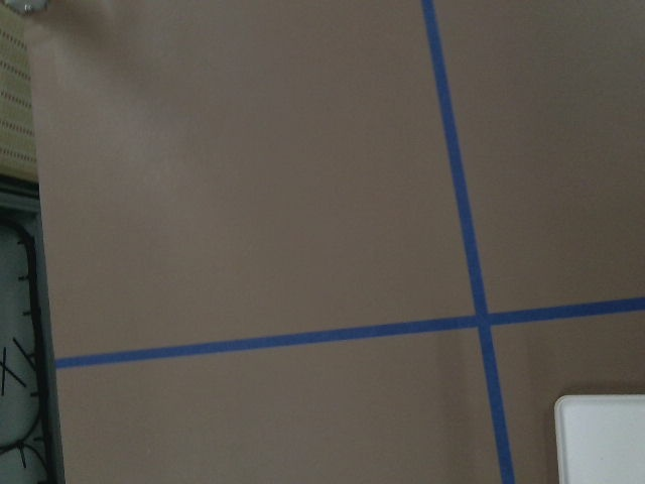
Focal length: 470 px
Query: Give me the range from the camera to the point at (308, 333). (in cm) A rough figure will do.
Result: 40
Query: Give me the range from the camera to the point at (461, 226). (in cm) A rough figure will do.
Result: 38
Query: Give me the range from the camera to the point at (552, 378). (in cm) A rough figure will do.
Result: 37
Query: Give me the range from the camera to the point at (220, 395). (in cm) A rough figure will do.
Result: 41
